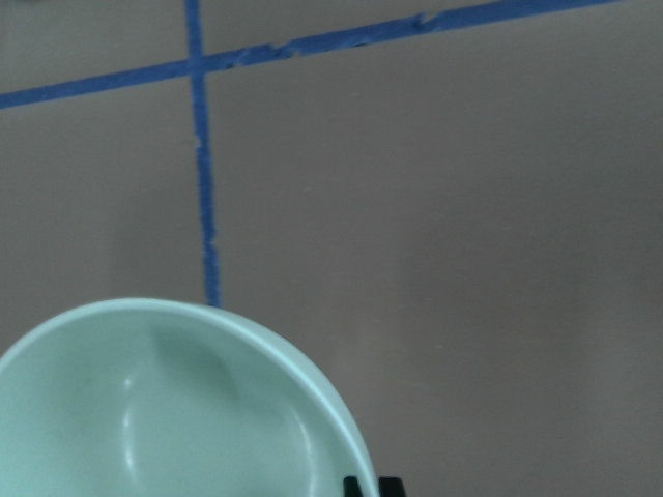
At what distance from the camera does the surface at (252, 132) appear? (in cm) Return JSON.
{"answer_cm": 27.0}
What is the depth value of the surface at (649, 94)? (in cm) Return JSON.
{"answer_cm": 21.4}
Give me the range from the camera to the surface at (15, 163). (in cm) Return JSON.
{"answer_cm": 32.0}
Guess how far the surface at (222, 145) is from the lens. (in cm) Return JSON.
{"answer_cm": 27.6}
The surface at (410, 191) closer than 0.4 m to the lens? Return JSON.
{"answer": true}
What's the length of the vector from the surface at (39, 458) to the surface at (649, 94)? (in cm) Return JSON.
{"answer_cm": 29.9}
